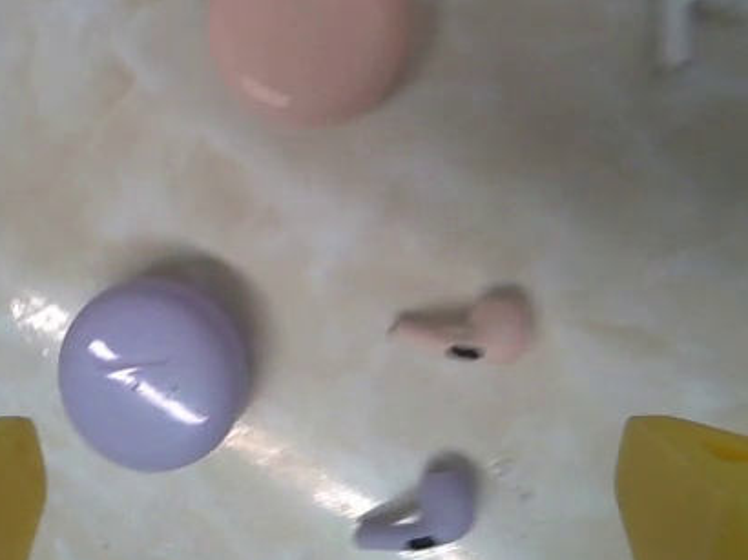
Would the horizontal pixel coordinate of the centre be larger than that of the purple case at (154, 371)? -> yes
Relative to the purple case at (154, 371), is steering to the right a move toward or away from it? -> away from
